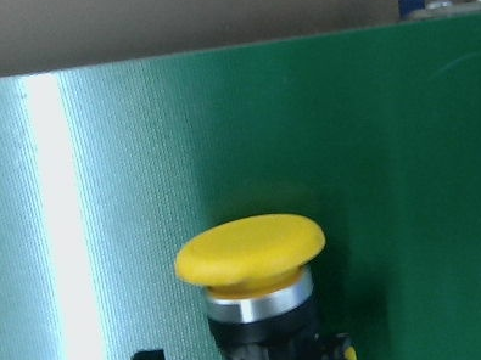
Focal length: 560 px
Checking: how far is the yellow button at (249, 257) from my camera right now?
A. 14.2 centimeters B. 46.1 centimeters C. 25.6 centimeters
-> A
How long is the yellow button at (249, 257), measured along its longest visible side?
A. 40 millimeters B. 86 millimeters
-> A
